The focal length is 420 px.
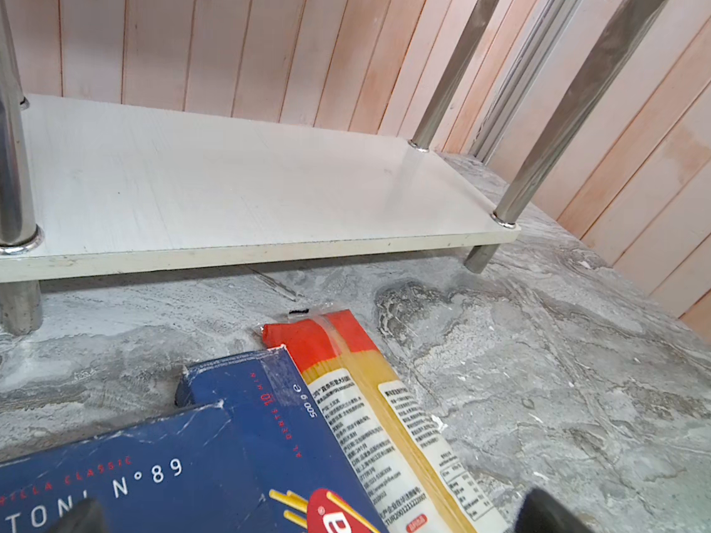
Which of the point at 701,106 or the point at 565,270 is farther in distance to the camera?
the point at 701,106

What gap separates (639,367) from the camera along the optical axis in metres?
0.507

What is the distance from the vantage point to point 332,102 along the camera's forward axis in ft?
2.237

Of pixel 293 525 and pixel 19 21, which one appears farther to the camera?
pixel 19 21

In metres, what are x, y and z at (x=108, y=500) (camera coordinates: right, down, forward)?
(-0.092, 0.081, 0.145)

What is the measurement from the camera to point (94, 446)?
0.154 m

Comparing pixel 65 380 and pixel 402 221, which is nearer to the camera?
pixel 65 380

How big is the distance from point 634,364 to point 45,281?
0.586 m

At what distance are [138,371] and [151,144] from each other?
0.181 m

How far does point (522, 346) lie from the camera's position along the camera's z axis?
17.54 inches

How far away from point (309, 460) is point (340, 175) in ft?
0.906

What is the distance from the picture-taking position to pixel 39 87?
445 mm

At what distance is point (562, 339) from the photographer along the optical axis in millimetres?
488

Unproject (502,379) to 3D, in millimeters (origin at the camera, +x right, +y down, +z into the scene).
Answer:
(129, 95, 392)

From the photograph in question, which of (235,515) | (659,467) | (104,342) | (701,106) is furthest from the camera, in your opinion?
(701,106)

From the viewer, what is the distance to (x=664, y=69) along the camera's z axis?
0.716 meters

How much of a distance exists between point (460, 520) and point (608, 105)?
29.72 inches

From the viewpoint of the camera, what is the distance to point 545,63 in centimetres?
84.2

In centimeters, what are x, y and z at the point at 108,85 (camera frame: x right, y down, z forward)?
(-30.0, -20.4, 48.4)

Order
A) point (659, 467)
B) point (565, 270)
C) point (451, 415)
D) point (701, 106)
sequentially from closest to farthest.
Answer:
1. point (451, 415)
2. point (659, 467)
3. point (565, 270)
4. point (701, 106)

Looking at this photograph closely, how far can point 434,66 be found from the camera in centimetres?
75.8

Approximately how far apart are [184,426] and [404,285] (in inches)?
11.77

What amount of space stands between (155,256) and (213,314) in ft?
0.254
